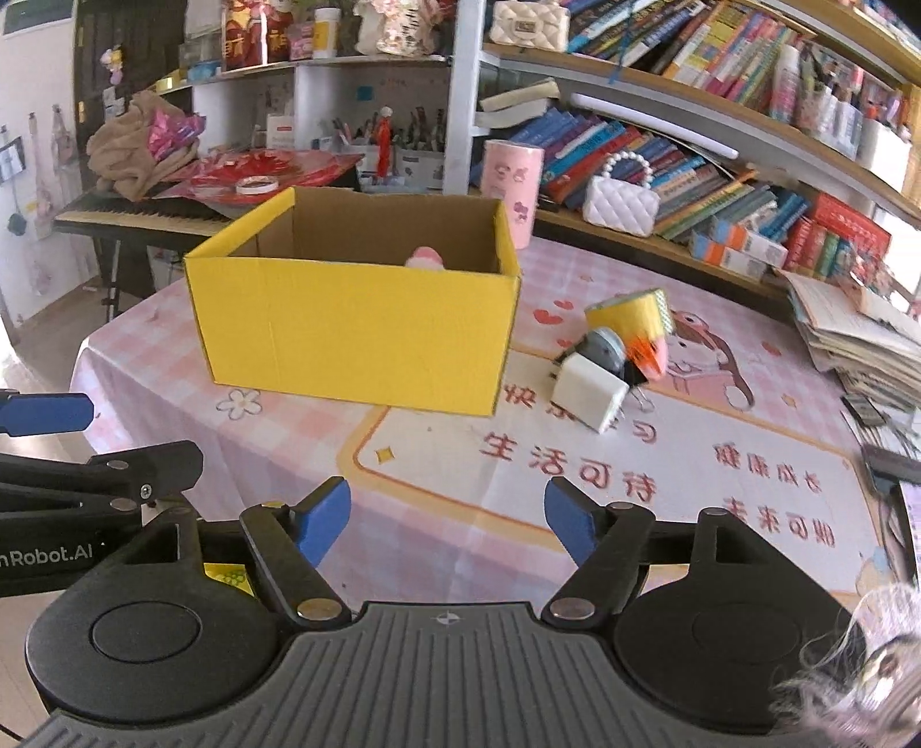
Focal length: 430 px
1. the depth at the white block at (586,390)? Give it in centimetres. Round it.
32 cm
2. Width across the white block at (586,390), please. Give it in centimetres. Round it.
6 cm
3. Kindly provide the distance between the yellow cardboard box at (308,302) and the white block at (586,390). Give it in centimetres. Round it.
22 cm
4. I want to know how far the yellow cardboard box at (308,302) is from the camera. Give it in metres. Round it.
0.28 m
